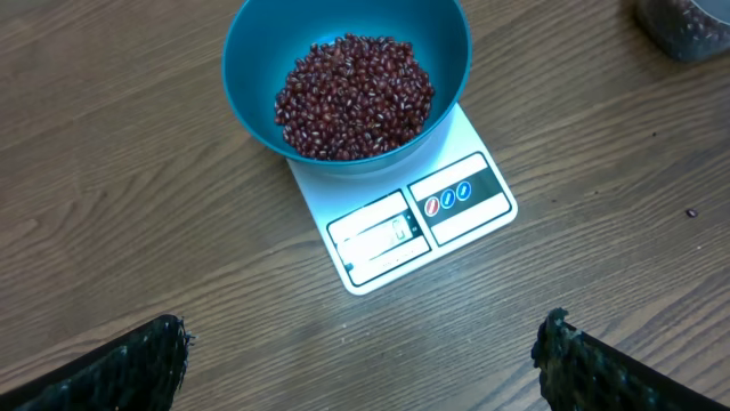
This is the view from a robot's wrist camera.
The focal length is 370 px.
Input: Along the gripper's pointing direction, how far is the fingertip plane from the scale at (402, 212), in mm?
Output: 194 mm forward.
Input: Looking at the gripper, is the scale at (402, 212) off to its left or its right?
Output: I'd say right.
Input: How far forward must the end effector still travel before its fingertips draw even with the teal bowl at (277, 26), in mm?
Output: That'd be 249 mm.
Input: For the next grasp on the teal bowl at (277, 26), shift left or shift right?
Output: left
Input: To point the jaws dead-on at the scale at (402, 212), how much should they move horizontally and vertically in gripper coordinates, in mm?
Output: It's 29 mm right and 63 mm down in the gripper's frame.
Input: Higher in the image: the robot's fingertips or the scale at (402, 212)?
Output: The scale at (402, 212) is higher in the image.
